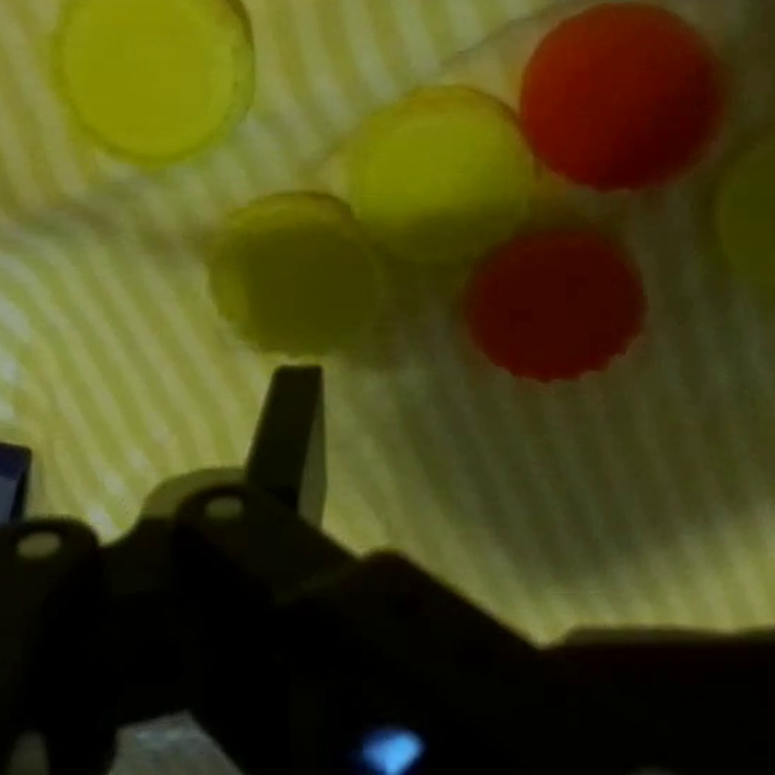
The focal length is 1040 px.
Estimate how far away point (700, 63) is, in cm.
16.0
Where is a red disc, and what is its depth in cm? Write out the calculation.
Position in the image: (618, 81)
Opposite edges: (521, 96), (721, 96)
Apparent size = 721 - 521 = 200 px
Actual size ≈ 3.1 cm
Depth = focal length × actual size / apparent size = 1040 × 3.1 / 200 = 16.1 cm
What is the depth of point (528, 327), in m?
0.186
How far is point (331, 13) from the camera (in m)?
0.161
